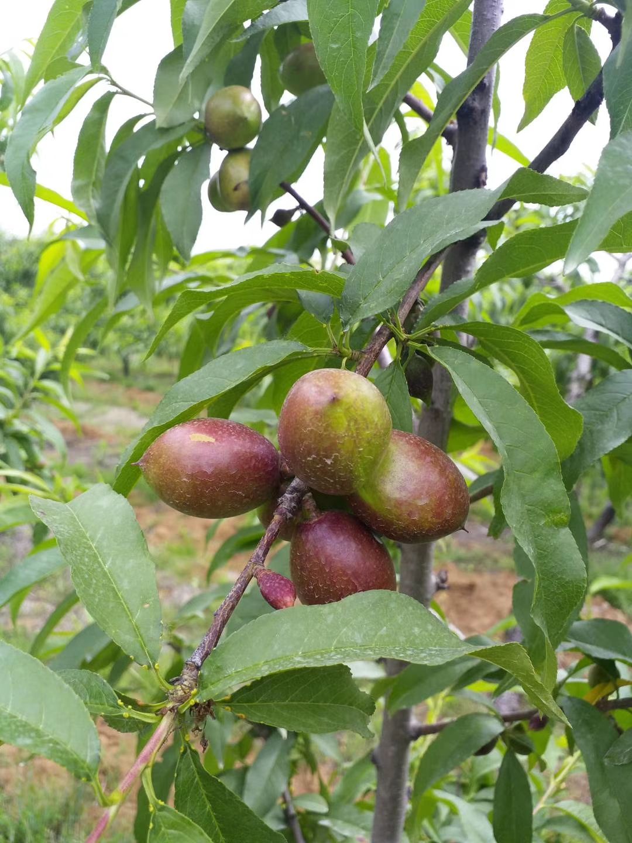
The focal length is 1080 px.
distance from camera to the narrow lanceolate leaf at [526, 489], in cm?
around 35.3 cm
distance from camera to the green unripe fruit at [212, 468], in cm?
around 37.5 cm
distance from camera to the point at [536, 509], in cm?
around 35.3 cm
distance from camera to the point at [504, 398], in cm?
around 35.9 cm
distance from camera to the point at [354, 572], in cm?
around 36.5 cm
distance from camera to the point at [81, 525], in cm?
around 36.4 cm
